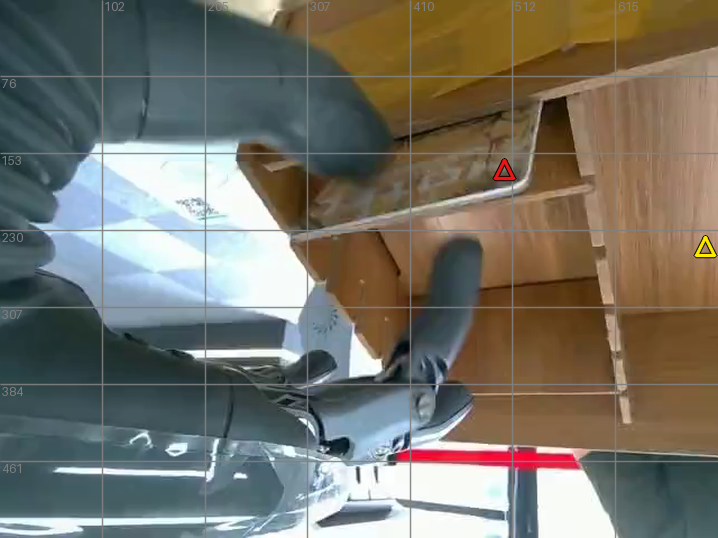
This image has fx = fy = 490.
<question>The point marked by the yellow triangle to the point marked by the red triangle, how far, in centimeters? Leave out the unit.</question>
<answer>13.8</answer>
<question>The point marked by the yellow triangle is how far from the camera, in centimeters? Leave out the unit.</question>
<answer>18.1</answer>
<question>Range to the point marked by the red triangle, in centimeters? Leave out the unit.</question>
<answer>9.3</answer>
